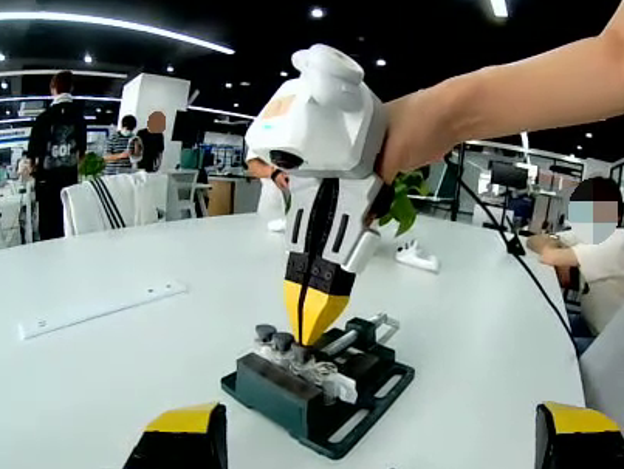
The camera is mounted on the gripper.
Operator: What's the difference between how far the surface at (400, 324) is and how far the surface at (488, 438) is from the camera? Reply in plain English.
Robot: Compared with the surface at (488, 438), the surface at (400, 324) is farther from the lens by 23 centimeters.
Operator: Range to the vise at (321, 386)? Reply in plain English.
Robot: The vise at (321, 386) has a depth from the camera of 23 centimeters.
Operator: Report the depth value at the surface at (164, 78). Reply in plain English.
Robot: As far as I can tell, the surface at (164, 78) is 502 centimeters from the camera.
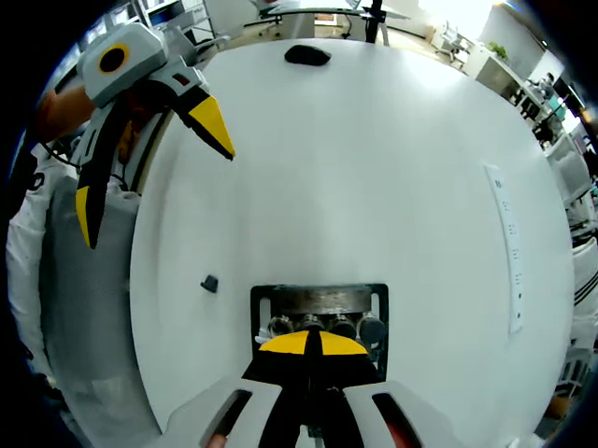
Operator: Range to the surface at (456, 152)? Reply in plain English.
Robot: The surface at (456, 152) has a depth from the camera of 24 centimeters.
Operator: Report the depth value at the vise at (320, 297). Reply in plain English.
Robot: As far as I can tell, the vise at (320, 297) is 15 centimeters from the camera.
